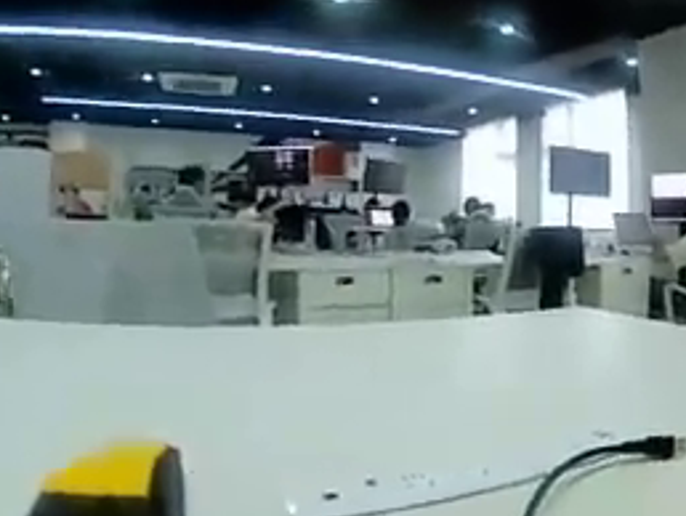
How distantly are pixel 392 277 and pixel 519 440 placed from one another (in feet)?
6.815

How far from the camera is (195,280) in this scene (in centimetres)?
120.8

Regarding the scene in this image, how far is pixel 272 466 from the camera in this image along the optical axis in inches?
16.09

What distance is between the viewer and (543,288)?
2.519m

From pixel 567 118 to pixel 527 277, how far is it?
4663 mm

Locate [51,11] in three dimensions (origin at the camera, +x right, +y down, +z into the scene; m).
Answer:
(-2.952, -2.222, 4.567)

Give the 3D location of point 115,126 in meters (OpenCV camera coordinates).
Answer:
(-2.699, -1.430, 6.058)

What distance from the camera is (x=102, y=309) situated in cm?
106.4

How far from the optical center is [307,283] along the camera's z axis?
2.394 m

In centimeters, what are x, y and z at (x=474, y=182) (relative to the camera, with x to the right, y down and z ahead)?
(155.2, -89.0, 647.3)

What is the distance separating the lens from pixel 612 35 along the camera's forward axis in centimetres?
472.7

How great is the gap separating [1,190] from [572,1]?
176.64 inches

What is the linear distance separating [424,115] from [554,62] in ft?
5.254

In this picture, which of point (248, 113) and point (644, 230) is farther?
point (248, 113)

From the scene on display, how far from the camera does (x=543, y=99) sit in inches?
242.40

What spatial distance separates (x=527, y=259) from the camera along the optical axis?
8.272 ft

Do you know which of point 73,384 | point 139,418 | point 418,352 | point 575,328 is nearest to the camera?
point 139,418

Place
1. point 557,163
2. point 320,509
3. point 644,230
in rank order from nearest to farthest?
point 320,509 < point 644,230 < point 557,163

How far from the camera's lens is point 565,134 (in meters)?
6.392

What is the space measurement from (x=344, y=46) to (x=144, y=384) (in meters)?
5.478

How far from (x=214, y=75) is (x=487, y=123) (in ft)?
10.756

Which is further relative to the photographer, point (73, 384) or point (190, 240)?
point (190, 240)

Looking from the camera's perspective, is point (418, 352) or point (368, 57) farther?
point (368, 57)
